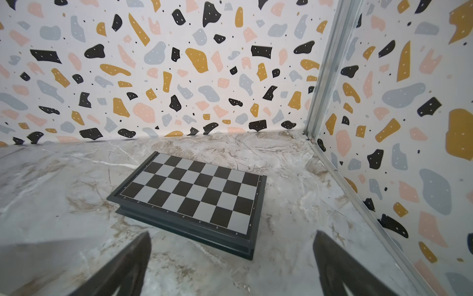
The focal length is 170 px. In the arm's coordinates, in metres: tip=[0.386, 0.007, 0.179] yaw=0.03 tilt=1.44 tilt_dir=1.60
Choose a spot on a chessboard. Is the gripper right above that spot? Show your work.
Chessboard: pixel (194, 195)
Going straight down, the gripper lands: below the picture
Offset right in the picture ≈ -0.062 m
Offset up in the picture ≈ 0.137 m
Picture right, in the arm's axes = (cos(yaw), sin(yaw)) = (cos(0.03), sin(0.03)) = (1.000, 0.030)
Picture up, in the arm's axes = (-sin(yaw), cos(yaw)) = (-0.030, 1.000)
Move = offset right · picture right + offset up · picture up = -0.062 · (1.000, 0.030) + 0.137 · (-0.030, 1.000) = (-0.066, 0.135) m
New position = tip + move = (0.386, 0.007) + (-0.066, 0.135) = (0.320, 0.142) m
Distance to move = √((-0.066)² + 0.135²) = 0.150 m
Lined up (within 0.02 m)? 0.150 ≥ 0.02, so no
